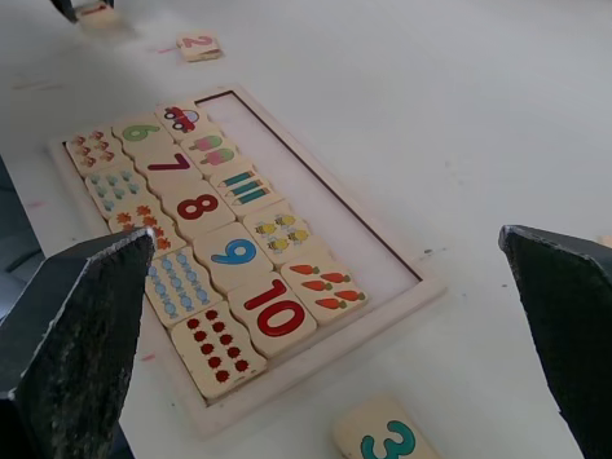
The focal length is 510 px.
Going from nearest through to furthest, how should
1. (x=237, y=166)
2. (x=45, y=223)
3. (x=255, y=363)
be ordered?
(x=255, y=363)
(x=45, y=223)
(x=237, y=166)

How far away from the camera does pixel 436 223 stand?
0.890ft

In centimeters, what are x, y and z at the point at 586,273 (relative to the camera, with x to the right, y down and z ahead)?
(4.2, 0.7, 7.7)

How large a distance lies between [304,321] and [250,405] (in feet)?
0.140

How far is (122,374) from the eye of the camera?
0.084 meters

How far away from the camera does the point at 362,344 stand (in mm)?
218

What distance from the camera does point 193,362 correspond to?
20.3 cm

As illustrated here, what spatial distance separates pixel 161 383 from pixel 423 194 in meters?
0.170

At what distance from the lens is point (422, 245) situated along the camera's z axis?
0.260 m

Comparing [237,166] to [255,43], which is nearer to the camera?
[237,166]

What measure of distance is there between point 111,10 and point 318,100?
204 mm

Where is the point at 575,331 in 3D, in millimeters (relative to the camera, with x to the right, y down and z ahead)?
(42, 16, 81)

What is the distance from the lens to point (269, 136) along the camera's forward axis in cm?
30.7

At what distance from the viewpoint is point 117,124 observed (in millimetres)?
298

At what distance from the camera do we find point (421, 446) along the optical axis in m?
0.191

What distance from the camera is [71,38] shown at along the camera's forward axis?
0.371 meters

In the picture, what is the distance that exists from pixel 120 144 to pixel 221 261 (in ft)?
0.352

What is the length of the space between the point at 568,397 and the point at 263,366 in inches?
5.38

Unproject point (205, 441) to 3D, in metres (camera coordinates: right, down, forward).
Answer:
(-0.037, 0.078, 0.186)

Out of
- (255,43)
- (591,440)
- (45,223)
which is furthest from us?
(255,43)

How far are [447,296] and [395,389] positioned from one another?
5.6 cm

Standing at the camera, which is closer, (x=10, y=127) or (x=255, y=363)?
(x=255, y=363)

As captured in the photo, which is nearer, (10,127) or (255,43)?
(10,127)
